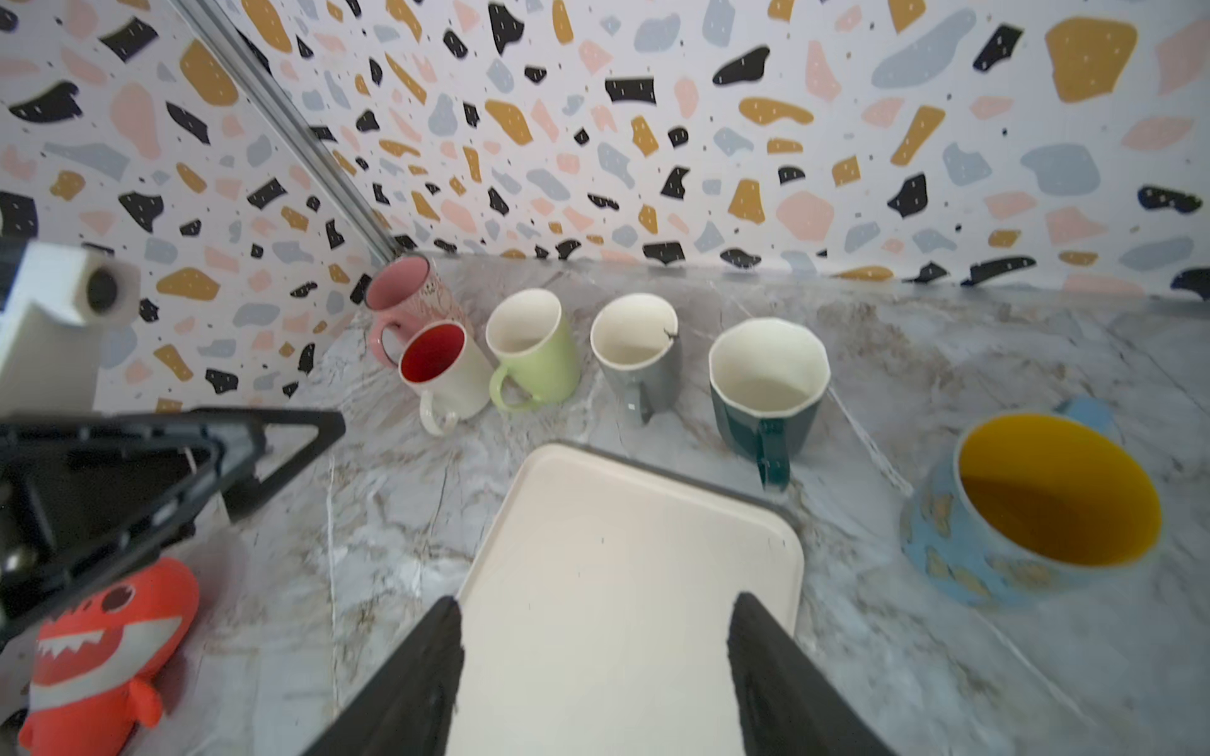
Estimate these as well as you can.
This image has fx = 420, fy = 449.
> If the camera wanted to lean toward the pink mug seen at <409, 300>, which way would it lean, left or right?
left
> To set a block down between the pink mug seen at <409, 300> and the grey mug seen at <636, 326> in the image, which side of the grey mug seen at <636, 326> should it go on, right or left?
left
